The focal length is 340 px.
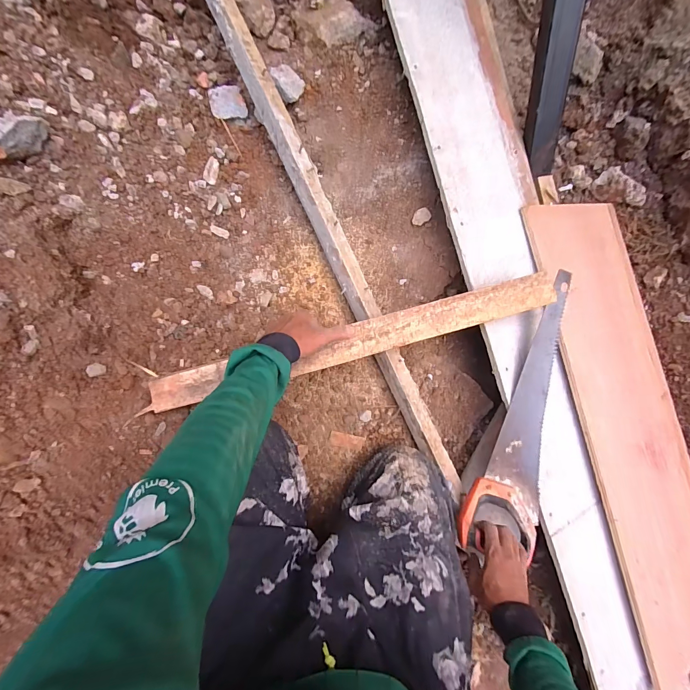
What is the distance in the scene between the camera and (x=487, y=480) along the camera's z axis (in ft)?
1.936

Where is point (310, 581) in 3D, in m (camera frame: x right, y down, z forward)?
(-0.040, 0.276, 0.395)

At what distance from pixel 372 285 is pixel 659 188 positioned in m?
0.696

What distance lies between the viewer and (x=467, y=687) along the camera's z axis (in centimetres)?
40.8

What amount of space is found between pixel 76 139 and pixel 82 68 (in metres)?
0.130

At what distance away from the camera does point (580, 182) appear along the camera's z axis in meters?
0.793

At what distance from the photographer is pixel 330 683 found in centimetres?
36.2

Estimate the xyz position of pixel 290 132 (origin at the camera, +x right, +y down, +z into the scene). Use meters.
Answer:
(-0.097, -0.380, 0.602)

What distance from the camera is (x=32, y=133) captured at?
51.4 cm

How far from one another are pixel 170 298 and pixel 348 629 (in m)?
0.578

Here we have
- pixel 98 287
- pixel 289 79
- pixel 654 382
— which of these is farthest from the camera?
pixel 654 382

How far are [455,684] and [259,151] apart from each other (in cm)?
88.0

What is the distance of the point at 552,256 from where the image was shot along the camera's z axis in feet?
2.147

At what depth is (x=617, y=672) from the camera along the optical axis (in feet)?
2.011

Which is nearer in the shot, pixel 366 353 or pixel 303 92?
pixel 366 353

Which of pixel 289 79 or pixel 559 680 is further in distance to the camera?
pixel 289 79

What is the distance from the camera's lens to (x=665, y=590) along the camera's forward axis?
2.093 feet

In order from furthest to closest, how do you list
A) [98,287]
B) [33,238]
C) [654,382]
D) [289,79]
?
[654,382]
[289,79]
[98,287]
[33,238]

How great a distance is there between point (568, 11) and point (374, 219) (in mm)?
462

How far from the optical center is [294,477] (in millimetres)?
498

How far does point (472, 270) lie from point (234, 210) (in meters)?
0.464

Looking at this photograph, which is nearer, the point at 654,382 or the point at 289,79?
the point at 289,79

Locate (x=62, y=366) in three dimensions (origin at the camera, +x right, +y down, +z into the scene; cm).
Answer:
(-41.8, 3.2, 50.0)
